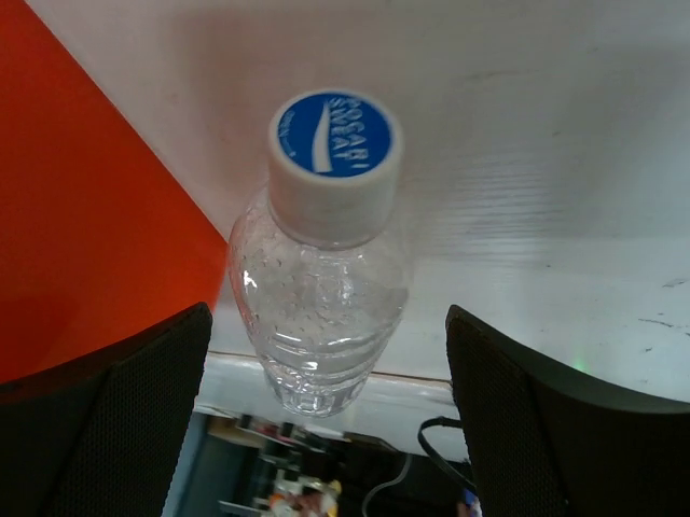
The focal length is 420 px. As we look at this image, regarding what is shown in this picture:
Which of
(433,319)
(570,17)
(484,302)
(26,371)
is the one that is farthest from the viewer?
(433,319)

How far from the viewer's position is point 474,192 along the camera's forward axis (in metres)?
0.144

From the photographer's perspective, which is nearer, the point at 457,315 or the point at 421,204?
the point at 457,315

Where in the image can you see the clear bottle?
(323, 302)

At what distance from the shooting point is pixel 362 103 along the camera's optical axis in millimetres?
101

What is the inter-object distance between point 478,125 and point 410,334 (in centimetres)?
18.1

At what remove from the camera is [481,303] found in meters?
0.216

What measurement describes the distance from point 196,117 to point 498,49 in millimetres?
96

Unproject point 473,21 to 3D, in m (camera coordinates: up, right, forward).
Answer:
(0.055, 0.029, 0.094)

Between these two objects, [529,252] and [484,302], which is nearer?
[529,252]

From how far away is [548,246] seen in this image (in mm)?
162

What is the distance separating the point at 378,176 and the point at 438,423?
0.351m

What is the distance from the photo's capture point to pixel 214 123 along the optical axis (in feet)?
0.464

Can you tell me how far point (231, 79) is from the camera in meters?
0.123

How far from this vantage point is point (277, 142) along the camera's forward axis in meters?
0.095

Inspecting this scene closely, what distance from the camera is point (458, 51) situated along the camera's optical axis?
101 mm

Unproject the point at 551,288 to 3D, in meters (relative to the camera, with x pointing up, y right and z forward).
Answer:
(-0.010, 0.092, 0.188)

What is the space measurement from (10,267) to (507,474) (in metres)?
0.130
